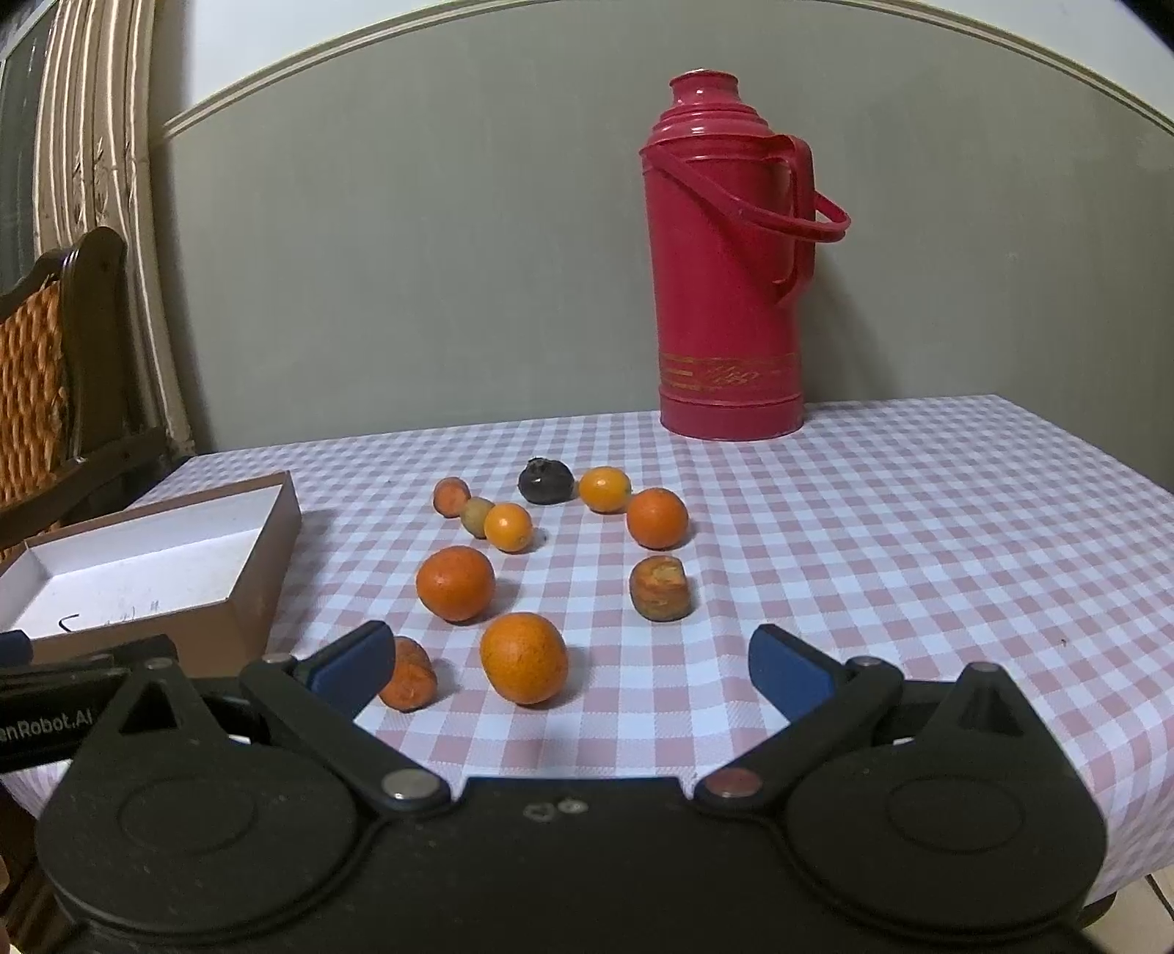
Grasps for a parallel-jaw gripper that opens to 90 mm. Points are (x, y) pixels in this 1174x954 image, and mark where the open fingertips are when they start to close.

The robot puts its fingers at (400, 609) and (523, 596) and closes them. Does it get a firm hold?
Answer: Yes

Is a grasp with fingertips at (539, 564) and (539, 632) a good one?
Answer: No

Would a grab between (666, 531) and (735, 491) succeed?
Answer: No

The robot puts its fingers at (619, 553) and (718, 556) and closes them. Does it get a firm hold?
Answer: No

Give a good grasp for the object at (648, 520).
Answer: [[611, 553], [695, 510]]

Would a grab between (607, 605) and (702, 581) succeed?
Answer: Yes

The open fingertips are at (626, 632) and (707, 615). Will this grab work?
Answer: No

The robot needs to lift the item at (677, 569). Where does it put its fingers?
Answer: [[610, 601], [710, 597]]

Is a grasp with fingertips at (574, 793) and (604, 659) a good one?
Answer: No

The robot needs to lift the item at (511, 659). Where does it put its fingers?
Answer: [[452, 705], [602, 653]]

